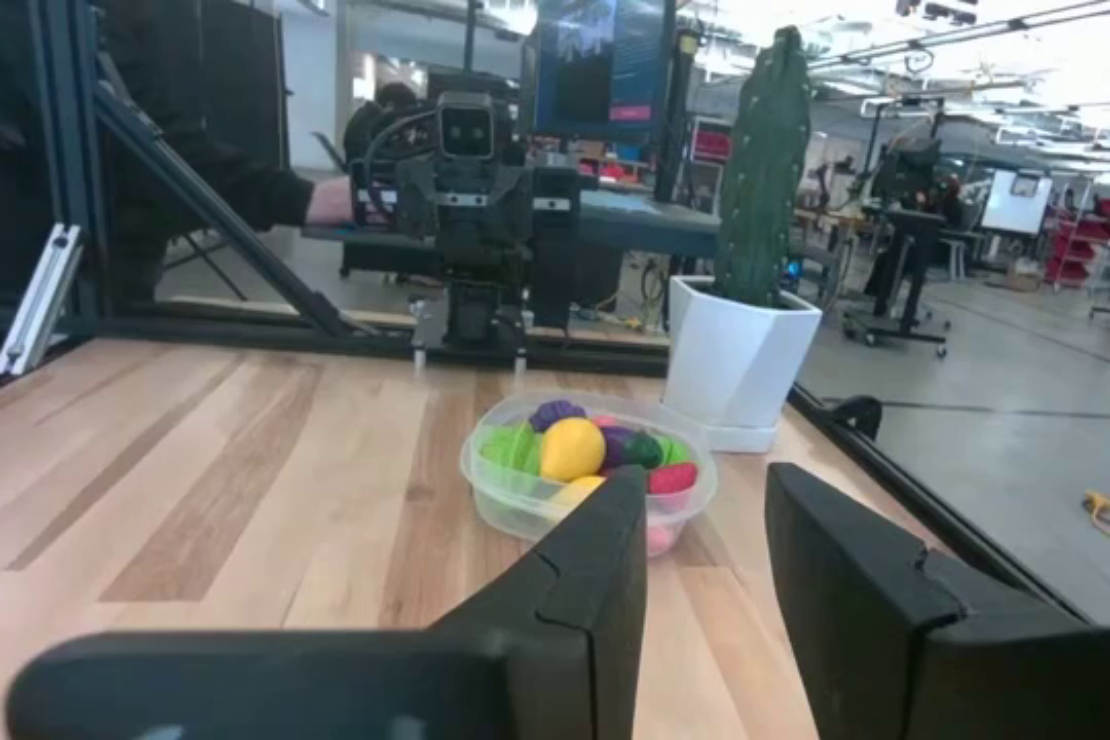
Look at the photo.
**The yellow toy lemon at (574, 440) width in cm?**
About 4.2 cm.

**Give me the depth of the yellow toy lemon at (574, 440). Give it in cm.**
43.9 cm, roughly.

